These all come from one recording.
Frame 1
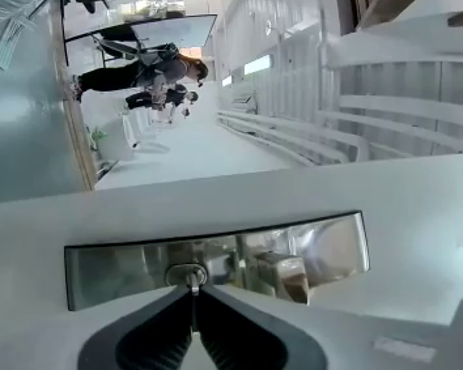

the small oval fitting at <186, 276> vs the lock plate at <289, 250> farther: the lock plate
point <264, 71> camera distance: 281.3 centimeters
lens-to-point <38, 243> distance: 13.4 centimeters
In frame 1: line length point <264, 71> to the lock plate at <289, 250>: 320.3 centimeters
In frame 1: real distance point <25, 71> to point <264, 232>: 164.1 centimeters
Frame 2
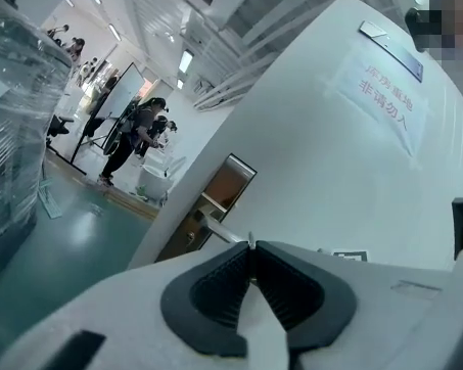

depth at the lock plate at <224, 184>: 32.5 centimeters
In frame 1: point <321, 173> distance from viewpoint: 22.6 centimeters
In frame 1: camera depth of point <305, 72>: 201.4 centimeters
